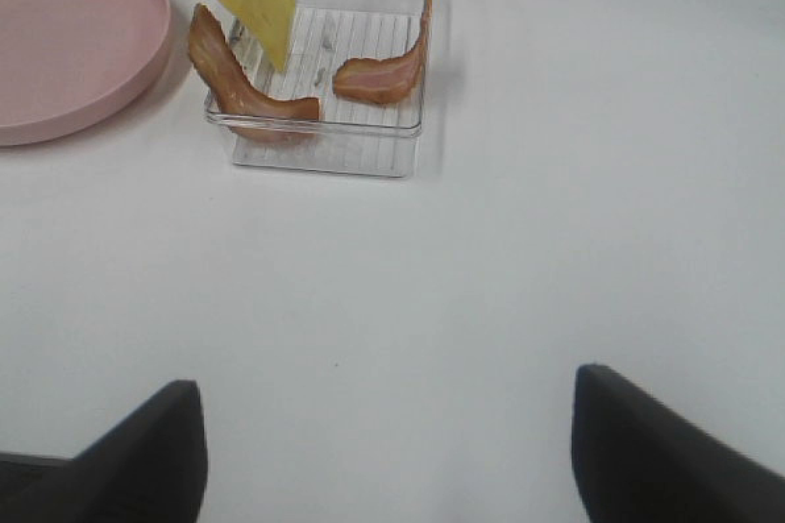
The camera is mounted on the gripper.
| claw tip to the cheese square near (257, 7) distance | 15.6 in. |
